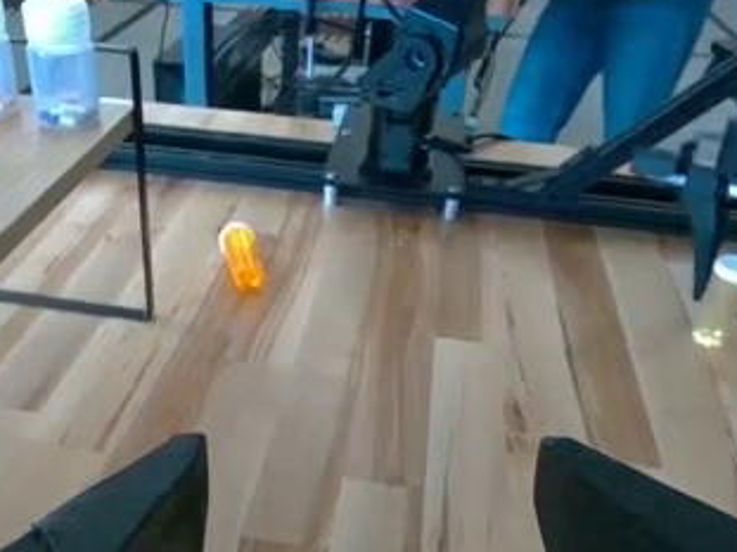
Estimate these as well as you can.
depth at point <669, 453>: 45.1 cm
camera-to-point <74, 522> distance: 7.2 cm
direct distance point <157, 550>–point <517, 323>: 50.0 cm
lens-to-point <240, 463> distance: 41.2 cm
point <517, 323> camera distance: 55.8 cm
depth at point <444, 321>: 55.3 cm
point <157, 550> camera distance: 7.5 cm
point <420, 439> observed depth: 44.3 cm
